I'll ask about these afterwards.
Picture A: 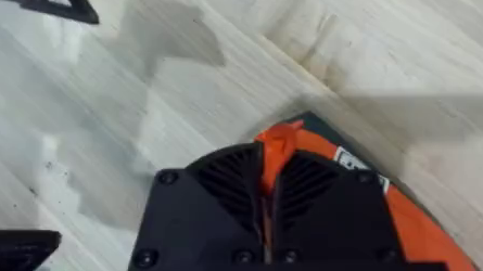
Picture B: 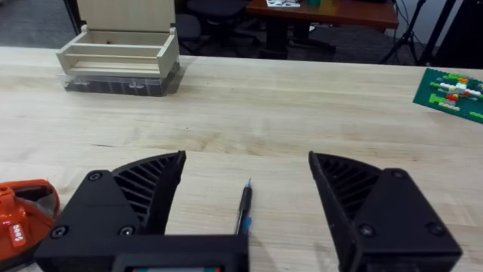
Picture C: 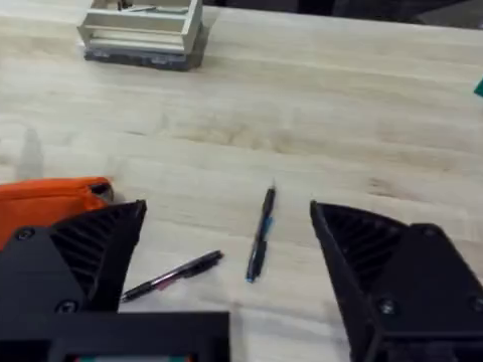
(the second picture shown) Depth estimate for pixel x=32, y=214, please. 26.7 cm
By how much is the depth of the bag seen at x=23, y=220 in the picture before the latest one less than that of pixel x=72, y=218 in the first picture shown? 8.9 cm
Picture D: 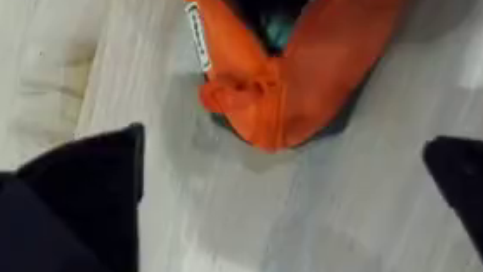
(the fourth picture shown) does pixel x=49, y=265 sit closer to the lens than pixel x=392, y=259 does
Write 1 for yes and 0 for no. 1
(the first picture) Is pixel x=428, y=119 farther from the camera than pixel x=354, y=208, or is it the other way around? pixel x=428, y=119
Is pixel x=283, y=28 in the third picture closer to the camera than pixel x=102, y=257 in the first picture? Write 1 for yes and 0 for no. 0
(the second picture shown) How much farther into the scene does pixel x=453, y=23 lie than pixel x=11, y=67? 134.8 cm
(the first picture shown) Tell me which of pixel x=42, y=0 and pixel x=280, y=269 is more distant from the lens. pixel x=42, y=0
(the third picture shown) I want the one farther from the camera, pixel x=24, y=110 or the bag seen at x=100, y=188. pixel x=24, y=110
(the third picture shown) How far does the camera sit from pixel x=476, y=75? 61.5 cm
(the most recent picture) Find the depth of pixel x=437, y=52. 36.8 cm
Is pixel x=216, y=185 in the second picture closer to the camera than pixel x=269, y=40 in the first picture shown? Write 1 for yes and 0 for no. 0
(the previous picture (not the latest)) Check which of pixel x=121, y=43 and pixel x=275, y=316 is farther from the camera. pixel x=121, y=43
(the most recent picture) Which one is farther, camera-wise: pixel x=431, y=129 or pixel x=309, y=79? pixel x=431, y=129
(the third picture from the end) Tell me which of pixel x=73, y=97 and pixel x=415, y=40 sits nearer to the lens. pixel x=73, y=97
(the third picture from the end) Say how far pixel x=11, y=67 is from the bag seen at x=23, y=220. 49.7 cm
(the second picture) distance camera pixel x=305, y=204 33.7 cm
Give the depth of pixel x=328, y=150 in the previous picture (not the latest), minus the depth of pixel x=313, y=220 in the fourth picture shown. 16.1 cm
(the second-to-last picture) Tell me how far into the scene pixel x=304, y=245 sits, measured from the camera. 48.2 cm
